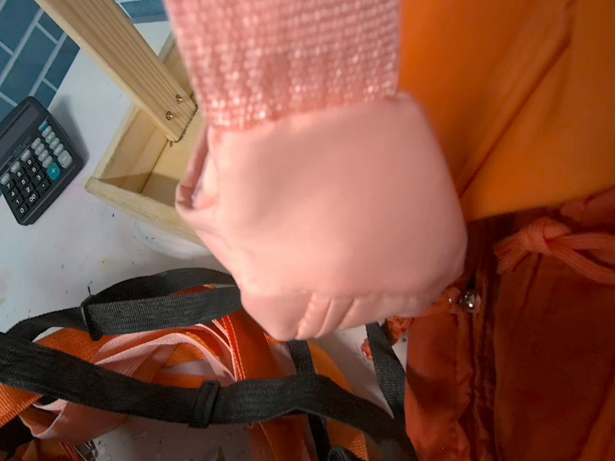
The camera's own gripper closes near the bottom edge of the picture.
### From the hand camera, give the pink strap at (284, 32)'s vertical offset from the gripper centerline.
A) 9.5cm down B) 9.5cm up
B

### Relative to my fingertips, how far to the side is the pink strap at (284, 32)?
0.2cm left.

